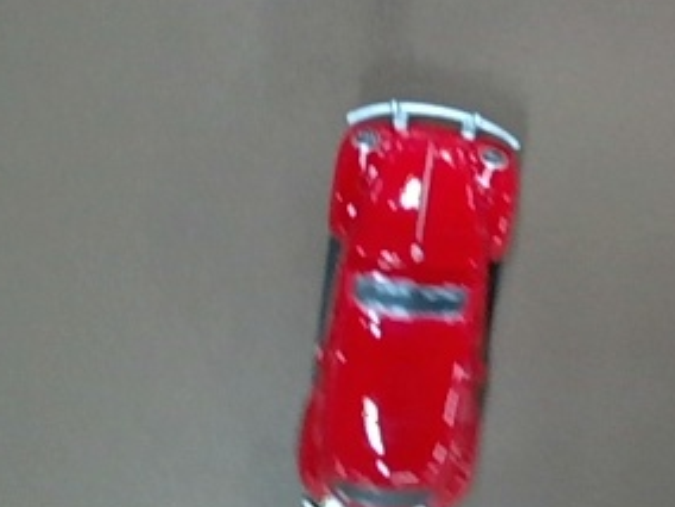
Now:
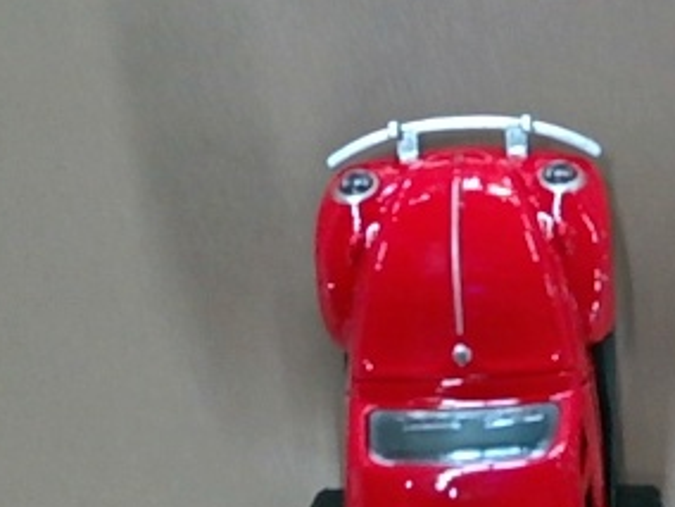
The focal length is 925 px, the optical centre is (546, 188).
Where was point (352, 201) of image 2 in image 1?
[362, 148]
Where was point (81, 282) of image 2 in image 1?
[167, 170]
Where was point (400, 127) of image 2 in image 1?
[398, 105]
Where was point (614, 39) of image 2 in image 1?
[539, 75]
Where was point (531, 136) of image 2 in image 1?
[478, 129]
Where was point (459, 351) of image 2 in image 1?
[416, 251]
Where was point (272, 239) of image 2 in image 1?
[300, 163]
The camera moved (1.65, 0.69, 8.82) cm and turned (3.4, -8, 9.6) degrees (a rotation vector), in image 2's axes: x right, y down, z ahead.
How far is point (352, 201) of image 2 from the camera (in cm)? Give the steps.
Same point in image 1: (362, 148)
Lens distortion: small
Without the rotation = (362, 148) rotated by (-3.4, 8, -9.6) degrees = (493, 223)
Shift in x = 493 − 352 = 141 px
Pixels from centre = 493 − 546 = -53 px
Depth = (focal length × move right − pixels from centre × move ahead) / shift = (925 × 1.65 − (-53) × 8.82) / 141 = (1526.25 − (-467.46)) / 141 = 1993.71 / 141 = 14.1 cm
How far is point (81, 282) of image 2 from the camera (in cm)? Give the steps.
Same point in image 1: (167, 170)
Lens distortion: small
Without the rotation = (167, 170) rotated by (-3.4, 8, -9.6) degrees = (316, 275)
Shift in x = 316 − 81 = 235 px
Pixels from centre = 316 − 546 = -230 px
Depth = (focal length × move right − pixels from centre × move ahead) / shift = (925 × 1.65 − (-230) × 8.82) / 235 = (1526.25 − (-2028.6)) / 235 = 3554.85 / 235 = 15.1 cm
